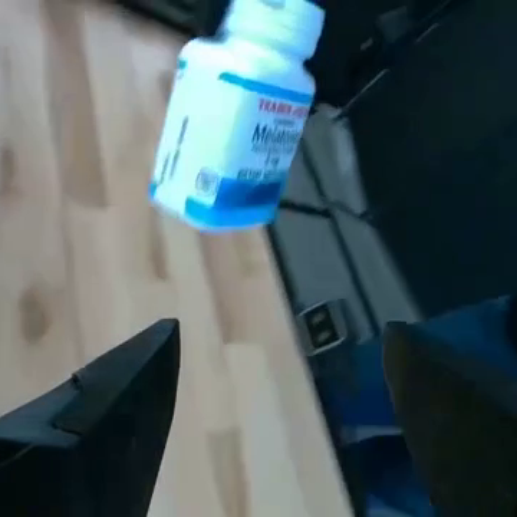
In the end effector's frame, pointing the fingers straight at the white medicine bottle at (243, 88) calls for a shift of 1.2 centimeters left and 5.7 centimeters up.
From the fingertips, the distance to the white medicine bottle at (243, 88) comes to 9.5 centimeters.
